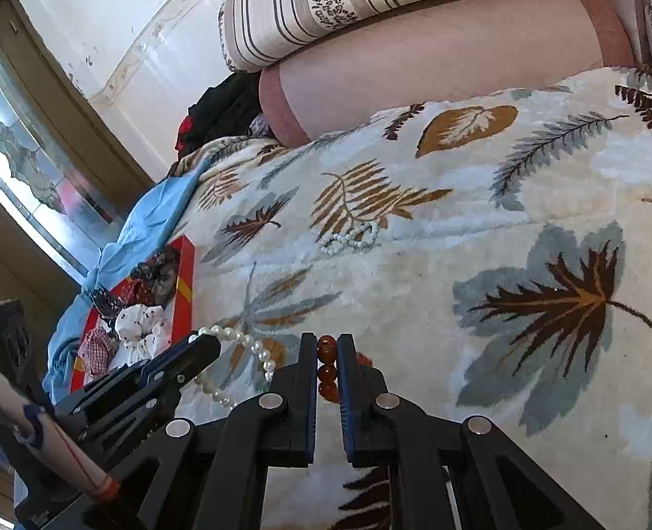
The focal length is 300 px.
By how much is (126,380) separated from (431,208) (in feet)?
0.927

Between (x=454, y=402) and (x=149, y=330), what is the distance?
1.029 ft

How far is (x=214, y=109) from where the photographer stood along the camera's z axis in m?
0.728

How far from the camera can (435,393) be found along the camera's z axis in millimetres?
159

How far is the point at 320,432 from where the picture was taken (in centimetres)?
17.6

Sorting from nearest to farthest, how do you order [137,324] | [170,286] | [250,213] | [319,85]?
[137,324]
[170,286]
[250,213]
[319,85]

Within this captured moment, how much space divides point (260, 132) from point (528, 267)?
0.657 metres

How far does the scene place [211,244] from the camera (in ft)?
1.437

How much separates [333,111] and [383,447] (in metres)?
0.577

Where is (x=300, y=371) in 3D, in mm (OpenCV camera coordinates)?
(-8, 34, 92)

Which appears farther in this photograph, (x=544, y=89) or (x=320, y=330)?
(x=544, y=89)

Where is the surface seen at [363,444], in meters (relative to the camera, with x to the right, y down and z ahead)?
(0.009, 0.044, 0.063)

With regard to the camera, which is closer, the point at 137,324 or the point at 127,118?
the point at 137,324

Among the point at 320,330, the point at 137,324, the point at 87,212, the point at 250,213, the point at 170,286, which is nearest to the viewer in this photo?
the point at 320,330

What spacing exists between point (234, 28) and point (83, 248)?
40.49 inches

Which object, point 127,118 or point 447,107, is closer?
point 447,107

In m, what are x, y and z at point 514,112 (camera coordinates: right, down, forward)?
(0.248, -0.200, 0.297)

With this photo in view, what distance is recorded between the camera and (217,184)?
0.598 m

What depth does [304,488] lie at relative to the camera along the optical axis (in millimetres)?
149

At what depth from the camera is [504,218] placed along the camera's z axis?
214mm

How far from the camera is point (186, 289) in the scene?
14.11 inches

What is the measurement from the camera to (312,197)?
0.378 m

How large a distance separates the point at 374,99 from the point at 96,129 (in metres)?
1.232
